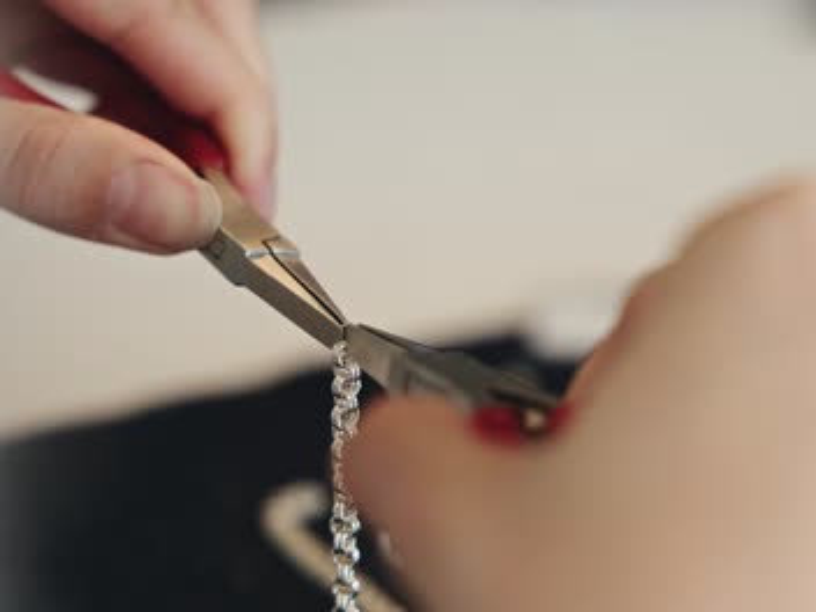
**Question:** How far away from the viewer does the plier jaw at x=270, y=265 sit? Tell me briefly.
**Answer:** About 33.1 cm from the camera.

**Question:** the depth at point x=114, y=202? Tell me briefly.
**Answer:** Maybe 32.4 cm.

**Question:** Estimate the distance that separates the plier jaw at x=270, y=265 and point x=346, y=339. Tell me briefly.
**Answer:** Somewhere around 2.1 cm.

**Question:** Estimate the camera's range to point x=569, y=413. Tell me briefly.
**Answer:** 29.6 cm, roughly.

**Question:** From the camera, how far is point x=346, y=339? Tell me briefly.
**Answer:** Close to 31.8 cm.

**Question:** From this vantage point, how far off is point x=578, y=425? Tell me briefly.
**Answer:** 29.3 cm from the camera.

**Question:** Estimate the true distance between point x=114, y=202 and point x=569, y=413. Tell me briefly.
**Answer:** About 7.9 cm apart.

